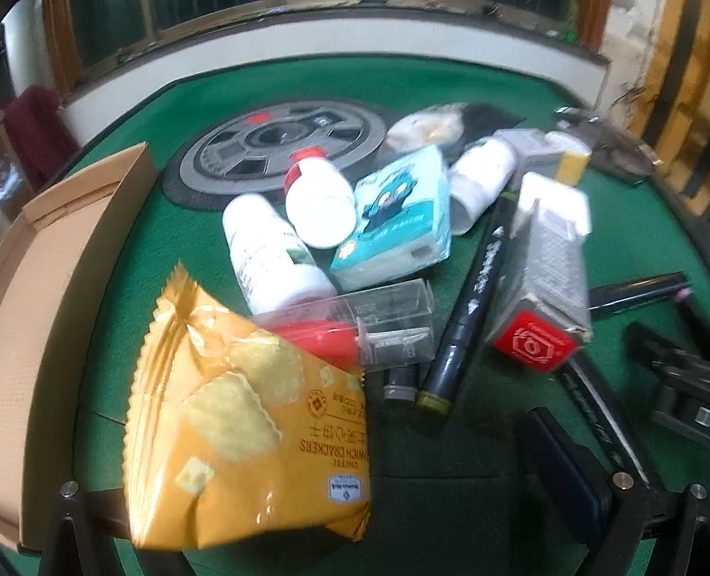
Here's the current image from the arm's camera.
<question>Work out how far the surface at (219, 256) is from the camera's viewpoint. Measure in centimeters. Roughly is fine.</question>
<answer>19 cm</answer>
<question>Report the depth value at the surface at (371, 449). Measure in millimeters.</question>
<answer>114 mm</answer>
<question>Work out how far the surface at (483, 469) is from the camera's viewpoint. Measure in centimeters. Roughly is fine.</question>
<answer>11 cm</answer>
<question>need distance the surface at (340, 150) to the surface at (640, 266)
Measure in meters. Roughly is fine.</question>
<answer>0.26 m</answer>
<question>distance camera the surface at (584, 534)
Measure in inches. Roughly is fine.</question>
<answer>2 in</answer>
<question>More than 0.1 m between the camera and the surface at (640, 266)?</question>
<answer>yes</answer>
